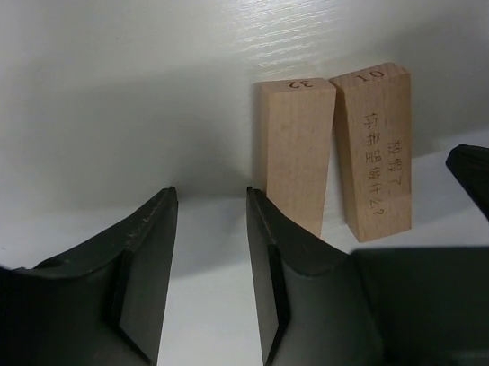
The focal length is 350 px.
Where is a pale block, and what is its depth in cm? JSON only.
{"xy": [372, 119], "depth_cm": 12.9}
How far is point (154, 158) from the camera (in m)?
0.141
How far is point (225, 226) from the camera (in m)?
0.160
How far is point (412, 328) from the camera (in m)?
0.030
